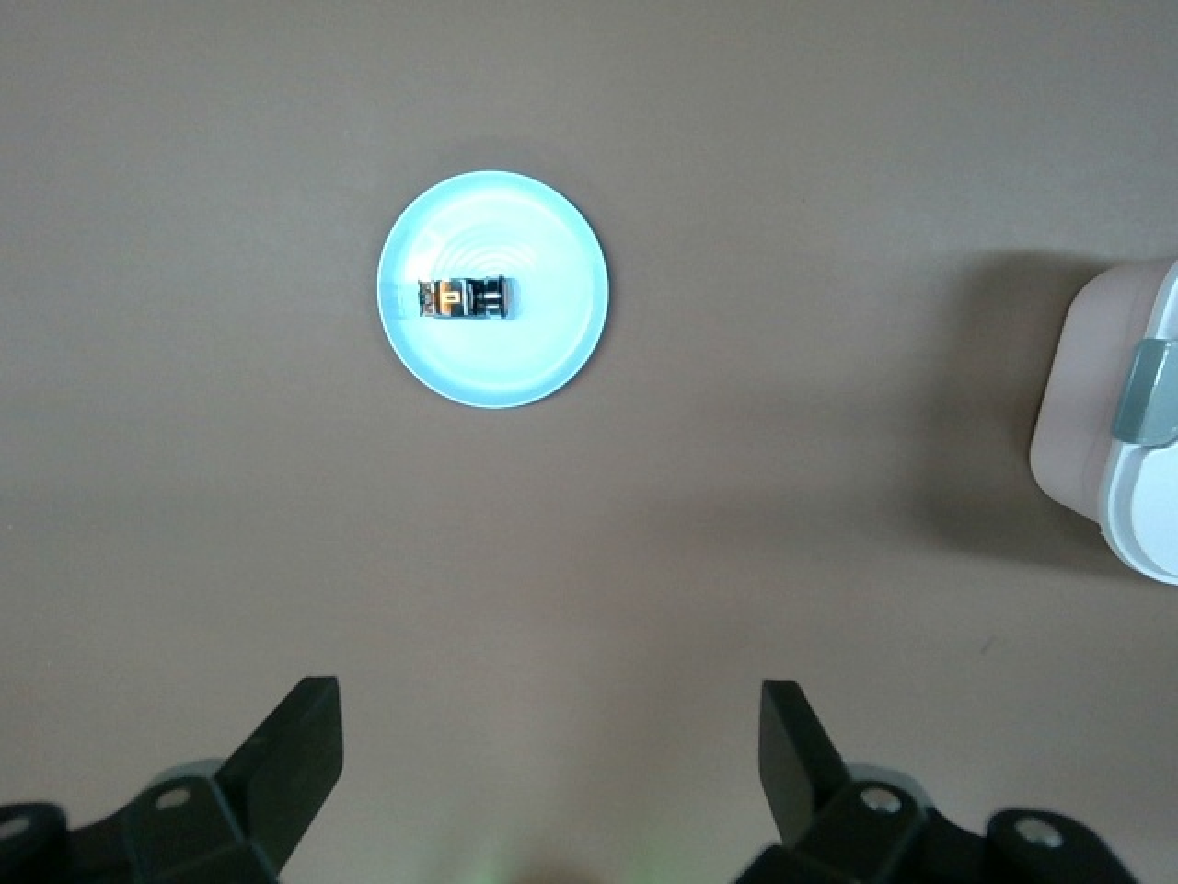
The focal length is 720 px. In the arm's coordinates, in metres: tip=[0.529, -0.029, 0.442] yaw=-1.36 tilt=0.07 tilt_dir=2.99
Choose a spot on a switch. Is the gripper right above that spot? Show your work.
Switch: pixel (466, 299)
Where the gripper would land: (595, 443)
Gap right in the picture ≈ -0.099 m
Gap up in the picture ≈ 0.120 m
Picture right, in the arm's axes = (cos(yaw), sin(yaw)) = (cos(-1.36), sin(-1.36)) = (0.209, -0.978)
Picture up, in the arm's axes = (-sin(yaw), cos(yaw)) = (0.978, 0.209)
Move = gap right · picture right + gap up · picture up = -0.099 · (0.209, -0.978) + 0.120 · (0.978, 0.209) = (0.097, 0.122) m
Target = tip + move = (0.529, -0.029) + (0.097, 0.122) = (0.626, 0.093) m
Length of the move = √(0.097² + 0.122²) = 0.156 m
Lined up (within 0.02 m)? 0.156 ≥ 0.02, so no
